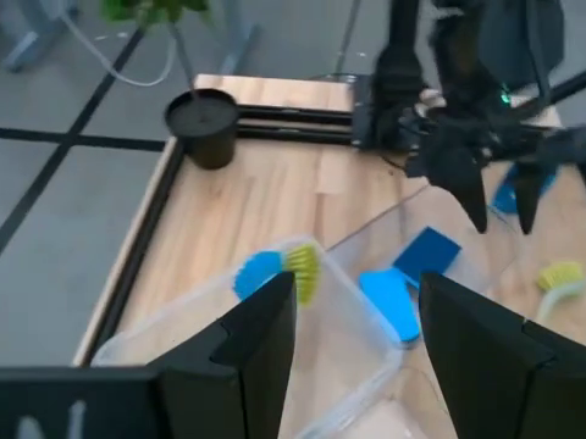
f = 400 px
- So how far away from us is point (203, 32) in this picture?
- 8.3 ft
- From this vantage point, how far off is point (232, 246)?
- 2.0 ft
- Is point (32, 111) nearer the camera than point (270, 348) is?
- No
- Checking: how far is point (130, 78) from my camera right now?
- 7.6 ft
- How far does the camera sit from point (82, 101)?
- 7.3 ft
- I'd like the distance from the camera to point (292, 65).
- 7.8 ft
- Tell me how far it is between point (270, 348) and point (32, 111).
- 8.4 ft
